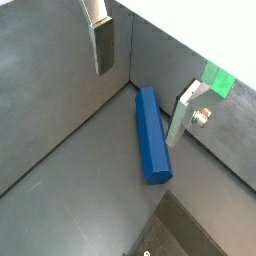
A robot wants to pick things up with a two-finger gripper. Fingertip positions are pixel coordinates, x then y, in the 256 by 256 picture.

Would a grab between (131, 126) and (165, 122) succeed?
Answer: Yes

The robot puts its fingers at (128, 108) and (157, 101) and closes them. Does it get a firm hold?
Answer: No

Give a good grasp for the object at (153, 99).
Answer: [[133, 137], [165, 133]]

